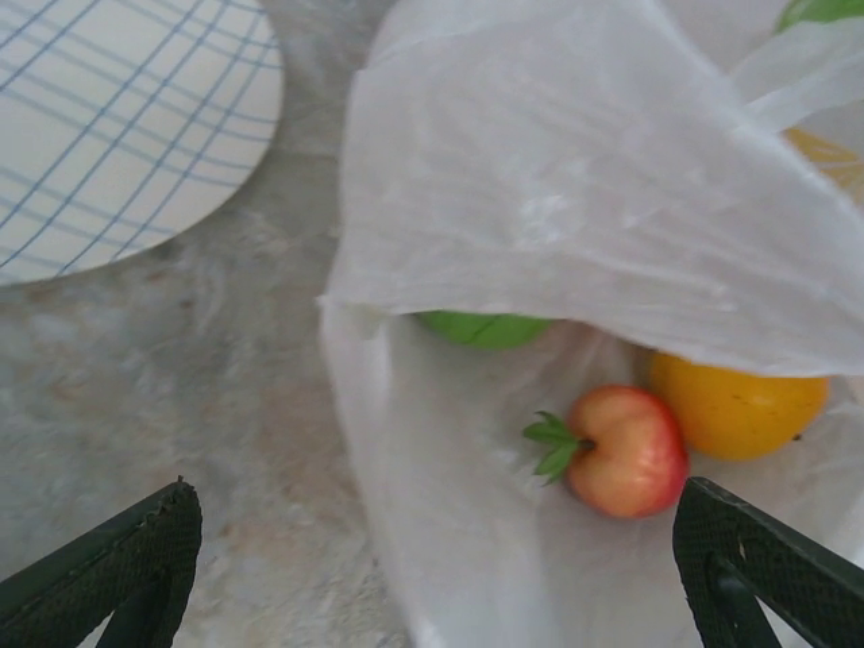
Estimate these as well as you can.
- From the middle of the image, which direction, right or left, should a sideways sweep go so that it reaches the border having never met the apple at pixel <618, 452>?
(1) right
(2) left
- (2)
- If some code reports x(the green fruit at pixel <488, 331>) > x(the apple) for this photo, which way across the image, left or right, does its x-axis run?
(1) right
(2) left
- (2)
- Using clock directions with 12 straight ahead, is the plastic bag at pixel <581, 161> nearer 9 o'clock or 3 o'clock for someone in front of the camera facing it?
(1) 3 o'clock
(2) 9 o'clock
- (2)
